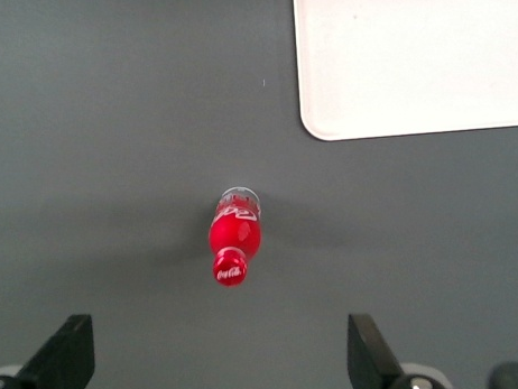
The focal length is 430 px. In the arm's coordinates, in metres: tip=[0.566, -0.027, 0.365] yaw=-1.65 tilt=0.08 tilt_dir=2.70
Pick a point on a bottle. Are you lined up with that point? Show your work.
Bottle: at (236, 238)
Going straight down, the gripper lands at: (244, 155)
Gap right in the picture ≈ -0.005 m
Gap up in the picture ≈ -0.054 m
Picture right, in the arm's axes = (cos(yaw), sin(yaw)) = (cos(-1.65), sin(-1.65)) = (-0.079, -0.997)
Picture up, in the arm's axes = (-sin(yaw), cos(yaw)) = (0.997, -0.079)
Move = gap right × picture right + gap up × picture up = -0.005 × (-0.079, -0.997) + (-0.054) × (0.997, -0.079) = (-0.053, 0.009) m
Target = tip + move = (0.566, -0.027) + (-0.053, 0.009) = (0.513, -0.018) m
Length of the move = √((-0.053)² + 0.009²) = 0.054 m
Lined up (within 0.02 m)? 0.054 ≥ 0.02, so no
